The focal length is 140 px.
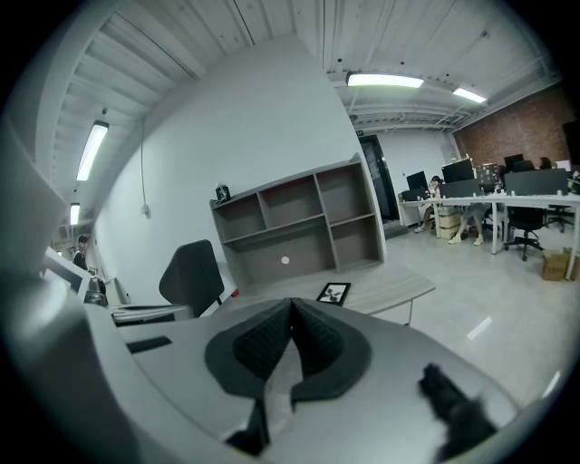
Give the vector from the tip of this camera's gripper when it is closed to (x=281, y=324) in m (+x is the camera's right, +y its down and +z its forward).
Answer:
(-0.001, 0.017, -0.016)

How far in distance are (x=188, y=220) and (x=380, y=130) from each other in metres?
4.601

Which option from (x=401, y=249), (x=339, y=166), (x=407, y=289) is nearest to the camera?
(x=407, y=289)

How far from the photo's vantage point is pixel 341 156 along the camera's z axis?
74.0 centimetres

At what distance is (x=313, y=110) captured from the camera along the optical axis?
715 mm

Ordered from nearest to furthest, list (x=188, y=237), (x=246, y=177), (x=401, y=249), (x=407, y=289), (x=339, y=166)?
1. (x=407, y=289)
2. (x=339, y=166)
3. (x=246, y=177)
4. (x=188, y=237)
5. (x=401, y=249)

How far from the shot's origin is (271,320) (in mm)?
79

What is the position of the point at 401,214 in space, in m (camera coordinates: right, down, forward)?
(3.034, -0.490, 3.224)

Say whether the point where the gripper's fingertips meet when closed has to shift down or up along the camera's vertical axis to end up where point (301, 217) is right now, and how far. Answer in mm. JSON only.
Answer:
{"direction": "up", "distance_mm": 137}

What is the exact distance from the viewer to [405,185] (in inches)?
119.77

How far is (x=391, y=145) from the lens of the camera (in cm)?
294.0

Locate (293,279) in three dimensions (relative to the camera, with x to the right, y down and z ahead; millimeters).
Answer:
(4, 293, 810)

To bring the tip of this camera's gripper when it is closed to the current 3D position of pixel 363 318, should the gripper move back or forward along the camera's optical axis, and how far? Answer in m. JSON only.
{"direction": "back", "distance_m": 0.040}

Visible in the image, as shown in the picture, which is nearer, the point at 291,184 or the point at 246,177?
the point at 291,184

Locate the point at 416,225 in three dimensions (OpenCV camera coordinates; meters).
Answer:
(3.590, -0.192, 3.160)

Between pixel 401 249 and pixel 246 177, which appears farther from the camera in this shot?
pixel 401 249

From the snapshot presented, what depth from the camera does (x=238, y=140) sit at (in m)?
0.796

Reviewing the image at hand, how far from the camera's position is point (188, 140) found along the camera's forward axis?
839 millimetres

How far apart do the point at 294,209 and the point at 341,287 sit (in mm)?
501

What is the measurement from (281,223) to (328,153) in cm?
51.8

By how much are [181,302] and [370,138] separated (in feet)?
15.546

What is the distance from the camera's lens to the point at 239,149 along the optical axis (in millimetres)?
804

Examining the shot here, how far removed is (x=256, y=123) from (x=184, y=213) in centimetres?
86.6

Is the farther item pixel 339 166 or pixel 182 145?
pixel 182 145

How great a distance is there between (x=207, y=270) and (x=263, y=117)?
1.077m

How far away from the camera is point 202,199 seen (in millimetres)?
882

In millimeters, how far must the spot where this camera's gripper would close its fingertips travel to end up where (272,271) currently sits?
822
